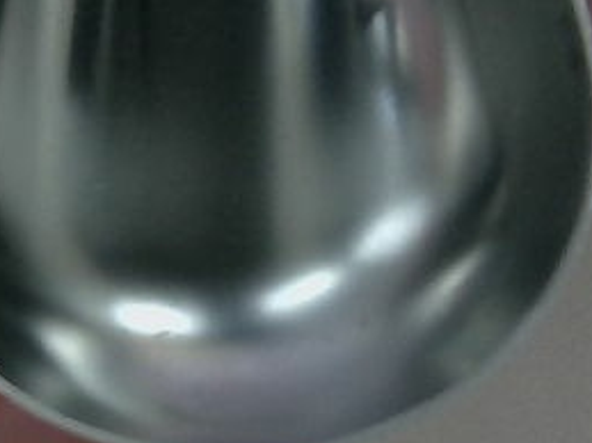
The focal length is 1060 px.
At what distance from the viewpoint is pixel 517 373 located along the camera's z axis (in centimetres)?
25.9

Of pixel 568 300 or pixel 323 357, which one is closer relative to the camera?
pixel 323 357

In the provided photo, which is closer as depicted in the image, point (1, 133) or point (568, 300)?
point (1, 133)

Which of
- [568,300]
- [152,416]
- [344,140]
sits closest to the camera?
[152,416]

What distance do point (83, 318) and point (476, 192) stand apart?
0.057 meters

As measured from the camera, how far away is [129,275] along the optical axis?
0.144m

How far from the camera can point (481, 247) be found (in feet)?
0.489

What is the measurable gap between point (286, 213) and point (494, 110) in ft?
0.108

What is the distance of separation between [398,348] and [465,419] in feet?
0.393

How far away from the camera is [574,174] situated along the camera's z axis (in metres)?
0.153

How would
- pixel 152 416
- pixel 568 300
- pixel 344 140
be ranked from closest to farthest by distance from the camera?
pixel 152 416
pixel 344 140
pixel 568 300

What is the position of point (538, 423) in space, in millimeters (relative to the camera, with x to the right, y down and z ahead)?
(57, 49, 260)

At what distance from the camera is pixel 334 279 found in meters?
0.147

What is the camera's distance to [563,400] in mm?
262

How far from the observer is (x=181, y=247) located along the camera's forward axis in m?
0.146

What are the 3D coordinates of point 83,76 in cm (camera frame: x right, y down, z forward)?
(-3.1, -2.1, 15.2)

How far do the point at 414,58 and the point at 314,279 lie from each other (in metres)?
0.037

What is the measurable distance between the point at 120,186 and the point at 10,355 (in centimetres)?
2.9

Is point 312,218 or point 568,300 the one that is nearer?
point 312,218

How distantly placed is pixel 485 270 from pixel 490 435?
0.119m

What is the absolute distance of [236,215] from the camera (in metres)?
0.148

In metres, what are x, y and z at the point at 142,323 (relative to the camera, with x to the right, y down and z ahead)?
(-0.021, 0.014, 0.142)

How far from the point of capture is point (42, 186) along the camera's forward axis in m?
0.146
